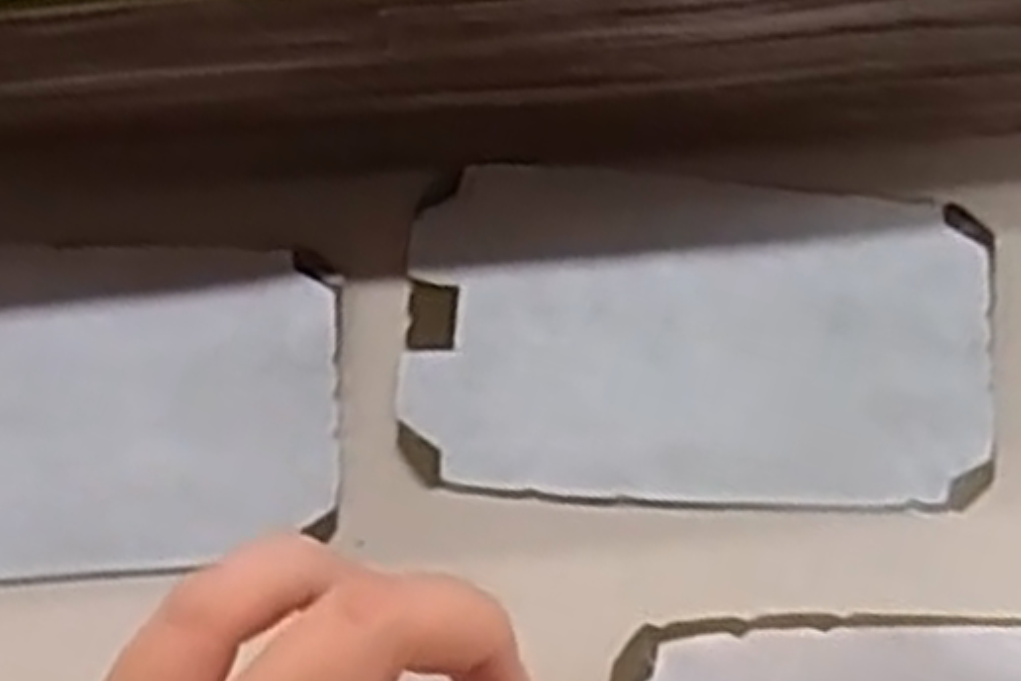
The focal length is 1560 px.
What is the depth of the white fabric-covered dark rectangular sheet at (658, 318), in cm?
32.2
